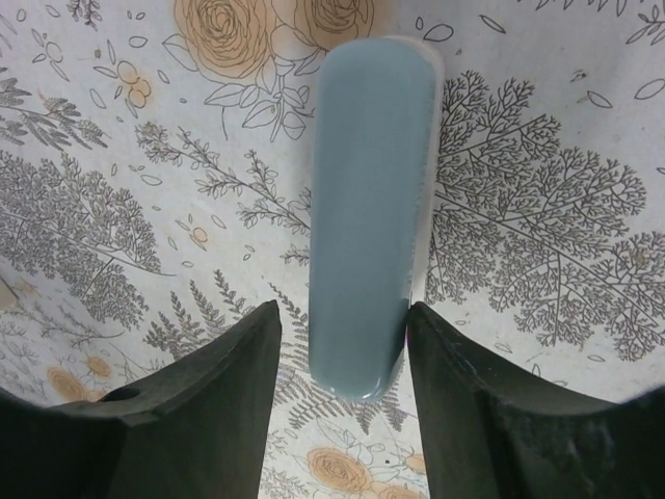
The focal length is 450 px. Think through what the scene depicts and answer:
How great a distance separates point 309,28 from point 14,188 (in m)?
0.194

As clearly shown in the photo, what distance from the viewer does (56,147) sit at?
8.49 inches

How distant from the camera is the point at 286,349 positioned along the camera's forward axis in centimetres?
22.5

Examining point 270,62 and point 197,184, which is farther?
point 197,184

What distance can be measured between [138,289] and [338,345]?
0.508 ft

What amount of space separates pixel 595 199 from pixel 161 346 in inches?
9.20

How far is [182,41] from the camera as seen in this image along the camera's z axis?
0.164m

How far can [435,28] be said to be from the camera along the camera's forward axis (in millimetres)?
131

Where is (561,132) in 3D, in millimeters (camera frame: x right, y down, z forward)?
(68, -35, 132)

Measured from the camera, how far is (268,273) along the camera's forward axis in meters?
0.204

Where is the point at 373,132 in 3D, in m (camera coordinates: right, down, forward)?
(0.010, -0.029, 0.112)

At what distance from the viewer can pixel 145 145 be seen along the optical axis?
194mm

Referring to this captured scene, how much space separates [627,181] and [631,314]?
49mm

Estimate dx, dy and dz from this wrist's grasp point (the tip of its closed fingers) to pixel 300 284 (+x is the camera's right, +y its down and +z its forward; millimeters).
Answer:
(-17, -5, 51)

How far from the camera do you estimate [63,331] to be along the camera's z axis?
29.9 centimetres

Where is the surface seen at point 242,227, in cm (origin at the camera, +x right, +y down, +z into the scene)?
(-3.9, -1.0, 19.6)

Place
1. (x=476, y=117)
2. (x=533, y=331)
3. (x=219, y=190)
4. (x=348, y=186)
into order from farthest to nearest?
1. (x=219, y=190)
2. (x=533, y=331)
3. (x=476, y=117)
4. (x=348, y=186)

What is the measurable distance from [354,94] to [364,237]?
1.43 inches

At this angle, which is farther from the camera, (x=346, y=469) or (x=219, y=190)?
(x=346, y=469)

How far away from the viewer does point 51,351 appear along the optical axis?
31.9cm

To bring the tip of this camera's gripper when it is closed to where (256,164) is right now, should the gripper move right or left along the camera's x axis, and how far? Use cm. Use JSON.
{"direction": "left", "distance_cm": 3.3}

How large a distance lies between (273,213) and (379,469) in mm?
157

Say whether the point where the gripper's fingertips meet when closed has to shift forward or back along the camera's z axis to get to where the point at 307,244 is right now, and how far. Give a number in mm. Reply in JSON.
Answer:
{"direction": "forward", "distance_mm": 39}

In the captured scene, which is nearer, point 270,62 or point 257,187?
point 270,62

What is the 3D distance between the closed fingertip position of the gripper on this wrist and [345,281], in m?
0.026

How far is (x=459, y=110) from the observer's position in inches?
5.51

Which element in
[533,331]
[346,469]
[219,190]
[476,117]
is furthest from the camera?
[346,469]
